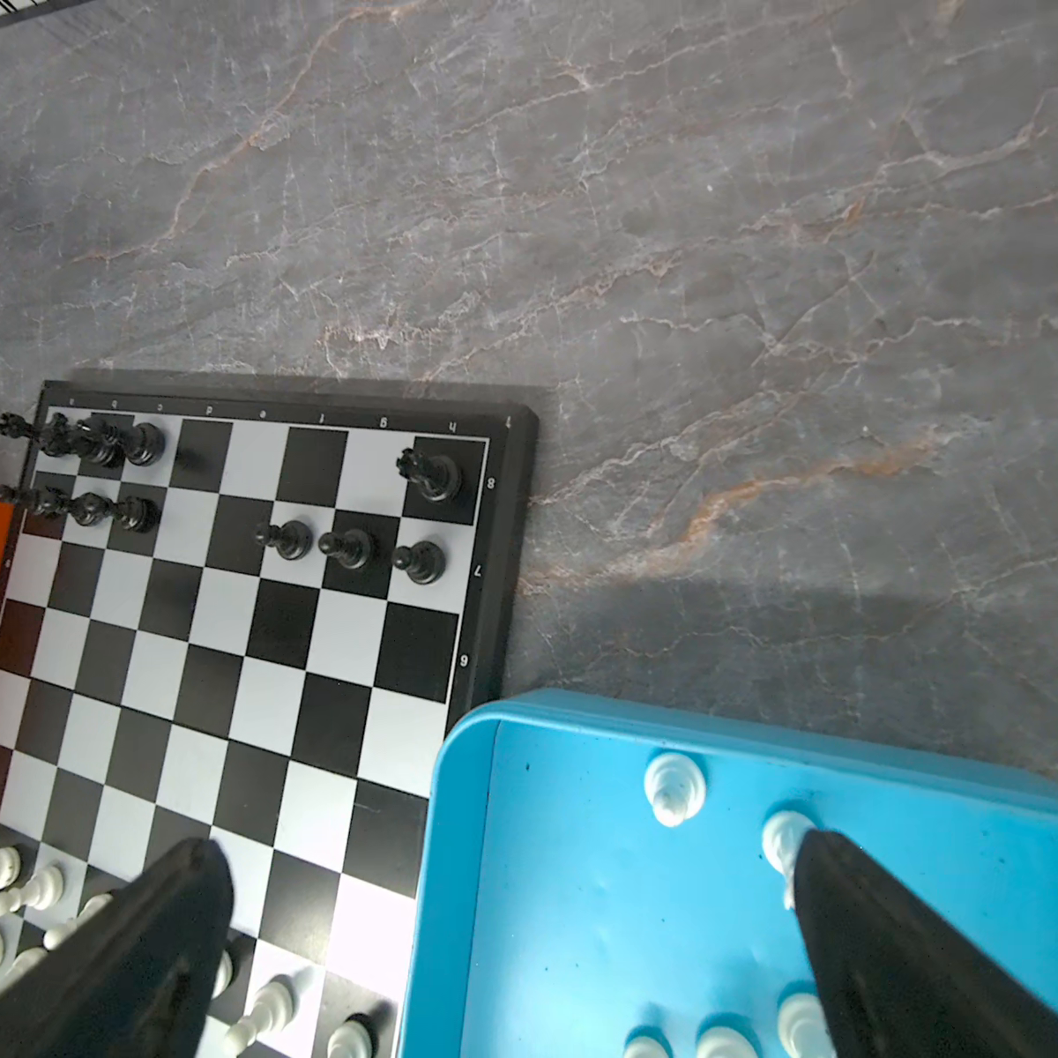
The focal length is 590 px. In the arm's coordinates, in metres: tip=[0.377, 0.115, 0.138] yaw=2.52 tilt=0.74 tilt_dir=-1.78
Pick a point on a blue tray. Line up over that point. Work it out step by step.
Blue tray: pixel (579, 915)
Where the gripper would land: (624, 749)
Offset right in the image ≈ -0.018 m
Offset up in the image ≈ -0.052 m
Image right, in the arm's axes = (cos(yaw), sin(yaw)) = (cos(2.52), sin(2.52)) = (-0.813, 0.582)
Image up, in the arm's axes = (-sin(yaw), cos(yaw)) = (-0.582, -0.813)
Move = offset right × image right + offset up × image up = -0.018 × (-0.813, 0.582) + (-0.052) × (-0.582, -0.813) = (0.045, 0.032) m
New position = tip + move = (0.377, 0.115) + (0.045, 0.032) = (0.422, 0.147) m
Length of the move = √(0.045² + 0.032²) = 0.055 m
Lined up before the move (within 0.02 m)? 0.055 ≥ 0.02, so no
